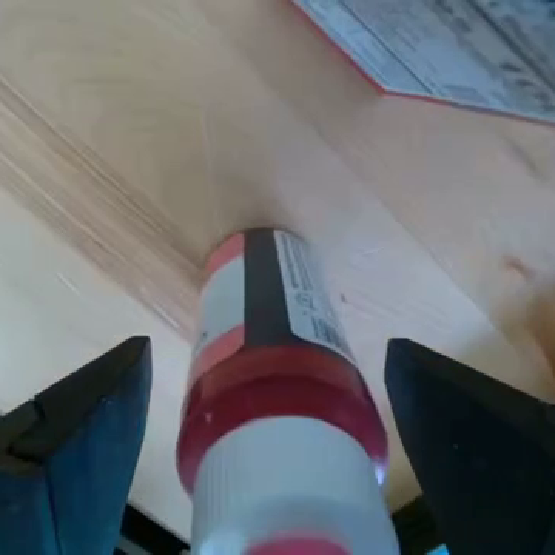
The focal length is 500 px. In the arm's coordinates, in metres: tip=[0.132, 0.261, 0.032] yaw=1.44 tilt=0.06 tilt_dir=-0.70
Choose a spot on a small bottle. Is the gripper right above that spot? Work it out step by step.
Small bottle: at (270, 384)
Going straight down, the gripper lands at: (267, 277)
Error right in the picture ≈ -0.003 m
Error up in the picture ≈ 0.016 m, ignoring height (the point only appears below the landing spot because of the viewpoint)
Picture right, in the arm's axes = (cos(yaw), sin(yaw)) = (cos(1.44), sin(1.44)) = (0.130, 0.991)
Picture up, in the arm's axes = (-sin(yaw), cos(yaw)) = (-0.991, 0.130)
Move = error right × picture right + error up × picture up = -0.003 × (0.130, 0.991) + 0.016 × (-0.991, 0.130) = (-0.016, -0.001) m
Goal = tip + move = (0.132, 0.261) + (-0.016, -0.001) = (0.116, 0.260) m
Distance to move = √((-0.016)² + (-0.001)²) = 0.016 m
Lined up (within 0.02 m)? 0.016 < 0.02, so yes
